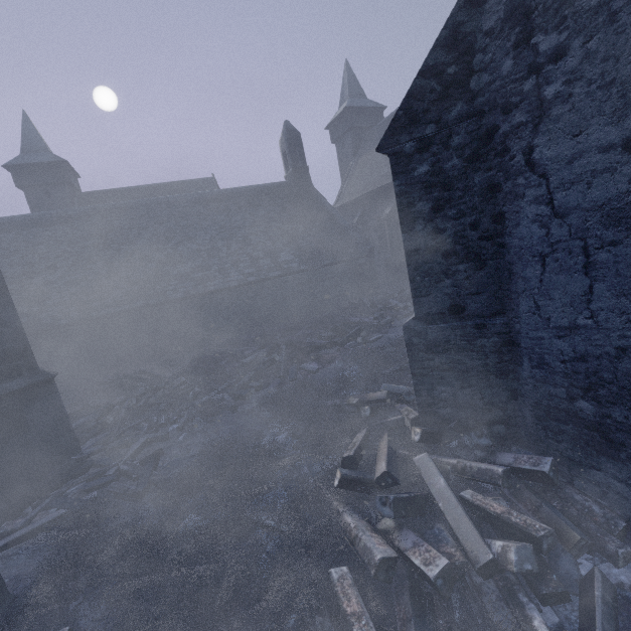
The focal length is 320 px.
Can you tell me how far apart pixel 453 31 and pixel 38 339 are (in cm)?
1754

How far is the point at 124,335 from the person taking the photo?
15.2 meters

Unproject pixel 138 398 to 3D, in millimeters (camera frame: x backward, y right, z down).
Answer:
(-9770, -5372, 2507)

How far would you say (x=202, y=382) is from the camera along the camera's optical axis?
10273 mm

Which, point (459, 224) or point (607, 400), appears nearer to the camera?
point (607, 400)

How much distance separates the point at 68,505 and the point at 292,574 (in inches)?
184

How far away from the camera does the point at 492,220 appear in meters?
4.00

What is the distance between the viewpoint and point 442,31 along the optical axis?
369cm

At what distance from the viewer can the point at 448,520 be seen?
3.60m

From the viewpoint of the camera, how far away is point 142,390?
9.95 meters

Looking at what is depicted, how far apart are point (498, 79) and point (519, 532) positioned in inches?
191

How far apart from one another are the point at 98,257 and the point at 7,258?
4.23m

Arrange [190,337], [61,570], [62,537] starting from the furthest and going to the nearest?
[190,337] → [62,537] → [61,570]

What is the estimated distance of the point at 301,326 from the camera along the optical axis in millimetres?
14523

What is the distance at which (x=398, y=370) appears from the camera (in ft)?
26.1

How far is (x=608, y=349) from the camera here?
323cm

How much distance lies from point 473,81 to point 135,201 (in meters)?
21.7

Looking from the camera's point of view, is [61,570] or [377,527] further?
[61,570]

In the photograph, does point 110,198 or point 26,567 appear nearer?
point 26,567

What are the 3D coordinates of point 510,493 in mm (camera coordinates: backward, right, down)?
(-3930, 2400, 2191)

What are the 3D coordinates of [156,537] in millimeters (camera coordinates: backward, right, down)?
(-4438, -2199, 3077)

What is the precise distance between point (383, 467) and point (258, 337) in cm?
1069

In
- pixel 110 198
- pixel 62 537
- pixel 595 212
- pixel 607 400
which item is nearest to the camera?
pixel 595 212
